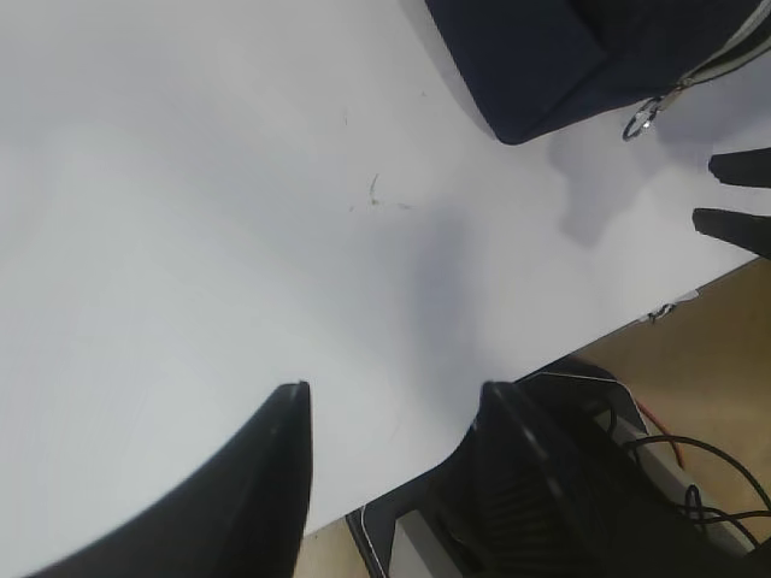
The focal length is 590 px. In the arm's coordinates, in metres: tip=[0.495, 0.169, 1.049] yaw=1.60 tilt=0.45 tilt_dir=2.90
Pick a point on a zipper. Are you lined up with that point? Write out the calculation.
Zipper: pixel (702, 75)
Going straight down, the gripper lands at: (337, 345)
Offset right in the image ≈ 0.170 m
Offset up in the image ≈ 0.138 m
Image right, in the arm's axes = (cos(yaw), sin(yaw)) = (cos(1.60), sin(1.60)) = (-0.029, 1.000)
Image up, in the arm's axes = (-sin(yaw), cos(yaw)) = (-1.000, -0.029)
Move = offset right × image right + offset up × image up = 0.170 × (-0.029, 1.000) + 0.138 × (-1.000, -0.029) = (-0.143, 0.166) m
Target = tip + move = (0.495, 0.169) + (-0.143, 0.166) = (0.352, 0.335) m
Length of the move = √((-0.143)² + 0.166²) = 0.219 m
Lined up (within 0.02 m)? 0.219 ≥ 0.02, so no
